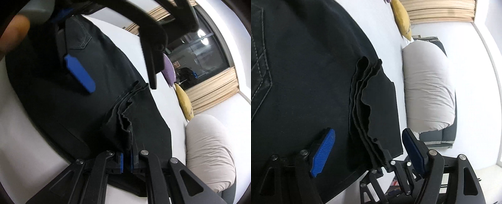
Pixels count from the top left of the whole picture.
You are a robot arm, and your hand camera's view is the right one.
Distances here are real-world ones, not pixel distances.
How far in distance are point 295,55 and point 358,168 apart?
0.559ft

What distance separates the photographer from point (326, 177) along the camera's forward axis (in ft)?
0.322

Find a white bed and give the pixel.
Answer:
(375, 19)

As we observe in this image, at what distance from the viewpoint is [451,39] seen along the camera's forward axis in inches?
67.77

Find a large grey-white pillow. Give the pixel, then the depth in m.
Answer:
[428, 88], 0.652 m

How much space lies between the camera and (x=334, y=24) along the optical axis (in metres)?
0.106

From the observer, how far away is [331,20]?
101 millimetres

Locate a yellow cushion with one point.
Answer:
[401, 15]

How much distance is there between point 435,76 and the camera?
0.645 metres

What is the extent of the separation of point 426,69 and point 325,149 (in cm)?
73.1

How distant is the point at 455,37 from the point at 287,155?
2.799 meters

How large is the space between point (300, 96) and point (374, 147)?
0.119 meters

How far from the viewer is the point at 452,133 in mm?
1272

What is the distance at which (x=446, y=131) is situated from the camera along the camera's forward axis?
128.5 centimetres

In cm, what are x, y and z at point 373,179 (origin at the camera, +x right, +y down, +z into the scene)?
(-0.3, 13.4, 16.1)

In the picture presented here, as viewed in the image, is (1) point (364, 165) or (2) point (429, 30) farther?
(2) point (429, 30)

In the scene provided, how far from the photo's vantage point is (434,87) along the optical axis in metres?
0.643

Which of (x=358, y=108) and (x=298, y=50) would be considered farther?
(x=358, y=108)

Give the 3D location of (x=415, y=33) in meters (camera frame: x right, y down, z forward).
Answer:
(0.893, -1.496, 2.053)

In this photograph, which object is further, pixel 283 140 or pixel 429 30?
pixel 429 30
